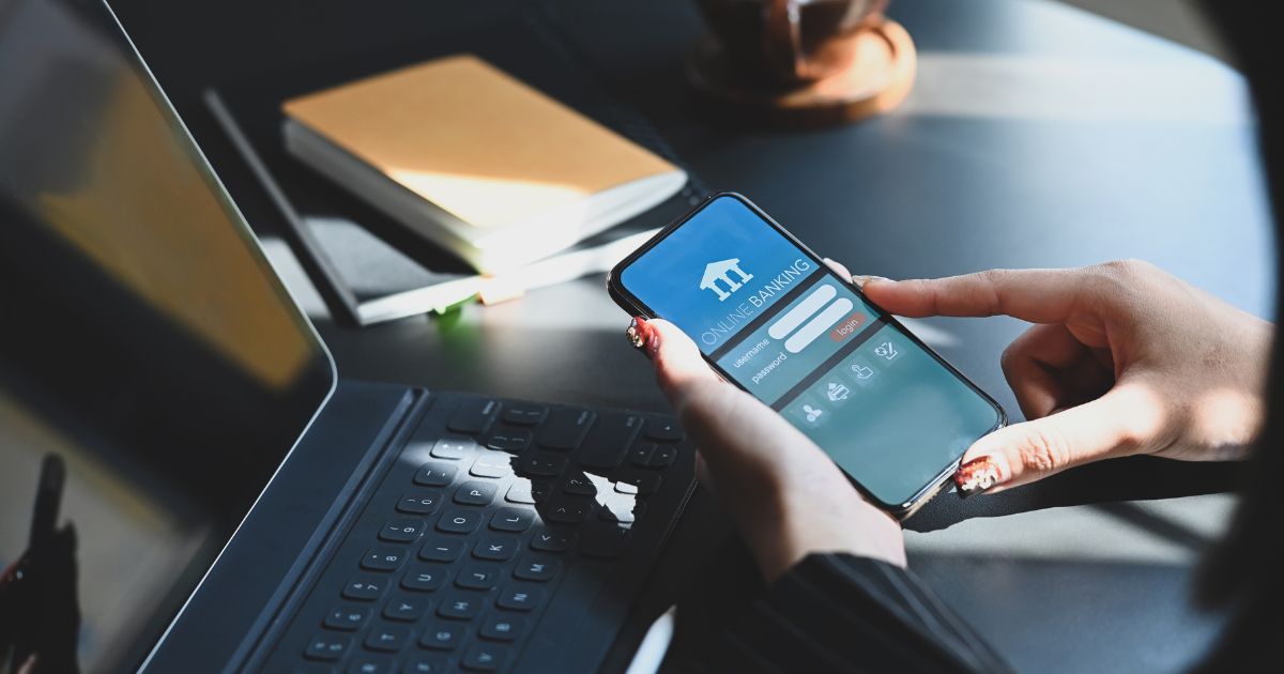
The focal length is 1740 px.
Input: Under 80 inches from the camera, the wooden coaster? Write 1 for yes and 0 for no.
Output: 1
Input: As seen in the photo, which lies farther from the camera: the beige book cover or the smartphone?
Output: Looking at the beige book cover and the smartphone, the one further back is the beige book cover.
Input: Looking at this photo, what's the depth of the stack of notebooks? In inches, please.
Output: The estimated depth of the stack of notebooks from the camera is 31.0 inches.
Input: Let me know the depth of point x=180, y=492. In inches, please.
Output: The camera's distance to point x=180, y=492 comes out to 24.0 inches.
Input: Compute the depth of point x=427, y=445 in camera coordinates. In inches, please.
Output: Point x=427, y=445 is at a depth of 26.1 inches.
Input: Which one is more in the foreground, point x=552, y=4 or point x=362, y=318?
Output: In the comparison between point x=552, y=4 and point x=362, y=318, the closer to the camera is point x=362, y=318.
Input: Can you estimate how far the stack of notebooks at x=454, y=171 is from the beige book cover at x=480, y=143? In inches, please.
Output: The Euclidean distance from the beige book cover at x=480, y=143 to the stack of notebooks at x=454, y=171 measures 1.2 inches.
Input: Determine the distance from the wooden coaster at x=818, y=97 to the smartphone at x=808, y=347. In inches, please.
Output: A string stretched from the wooden coaster at x=818, y=97 to the smartphone at x=808, y=347 would measure 9.2 inches.
